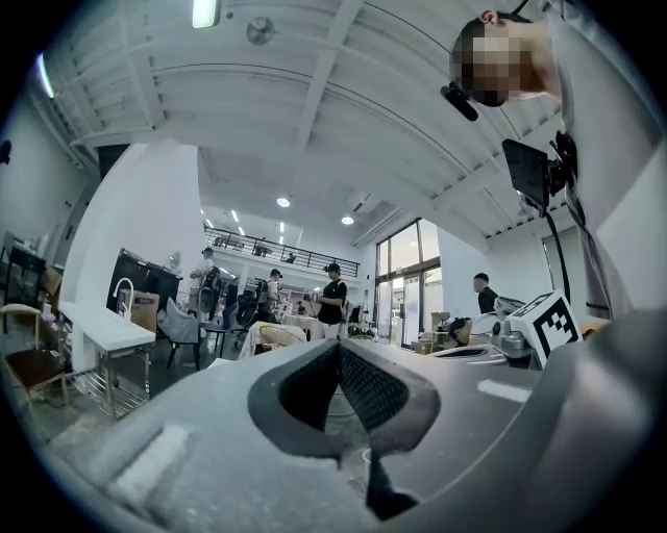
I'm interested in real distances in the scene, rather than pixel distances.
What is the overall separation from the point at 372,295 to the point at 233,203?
293.75 inches

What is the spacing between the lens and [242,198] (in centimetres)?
620.5

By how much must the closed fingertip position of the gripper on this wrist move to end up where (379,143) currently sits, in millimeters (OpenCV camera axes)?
(437, -1272, 1227)

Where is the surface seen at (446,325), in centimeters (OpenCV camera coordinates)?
(222.0, 125.9, 265.7)

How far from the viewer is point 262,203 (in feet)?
21.40

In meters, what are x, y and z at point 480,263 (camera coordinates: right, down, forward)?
(3.112, 0.022, 2.671)

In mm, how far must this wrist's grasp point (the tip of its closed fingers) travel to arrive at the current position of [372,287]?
6931

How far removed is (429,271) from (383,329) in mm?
2819

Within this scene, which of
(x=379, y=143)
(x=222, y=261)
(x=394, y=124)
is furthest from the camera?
(x=222, y=261)

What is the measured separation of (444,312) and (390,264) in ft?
11.18

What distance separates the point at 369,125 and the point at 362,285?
20.480 feet

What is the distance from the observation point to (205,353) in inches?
66.59

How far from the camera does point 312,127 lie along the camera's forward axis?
1243mm

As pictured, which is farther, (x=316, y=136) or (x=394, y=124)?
(x=316, y=136)

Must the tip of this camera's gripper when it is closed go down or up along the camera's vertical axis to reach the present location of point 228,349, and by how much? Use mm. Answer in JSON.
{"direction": "down", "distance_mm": 1421}

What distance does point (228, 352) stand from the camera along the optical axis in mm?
2040

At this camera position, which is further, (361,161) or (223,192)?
(223,192)

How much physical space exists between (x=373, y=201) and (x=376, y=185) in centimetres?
439.5

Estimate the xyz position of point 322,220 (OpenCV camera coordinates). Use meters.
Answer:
(-0.644, -2.063, 7.386)

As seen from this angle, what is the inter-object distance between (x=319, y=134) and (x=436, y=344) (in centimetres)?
406.0

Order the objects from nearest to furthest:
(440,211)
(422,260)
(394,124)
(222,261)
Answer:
(394,124) → (440,211) → (422,260) → (222,261)

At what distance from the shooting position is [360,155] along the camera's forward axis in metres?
1.51

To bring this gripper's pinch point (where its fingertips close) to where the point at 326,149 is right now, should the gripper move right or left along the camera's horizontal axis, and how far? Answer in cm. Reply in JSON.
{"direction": "left", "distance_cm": 10.4}

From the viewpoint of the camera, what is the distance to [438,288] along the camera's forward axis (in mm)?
3956

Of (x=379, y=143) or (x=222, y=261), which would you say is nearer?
(x=379, y=143)

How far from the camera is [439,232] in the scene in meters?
3.88

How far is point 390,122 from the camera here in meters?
1.11
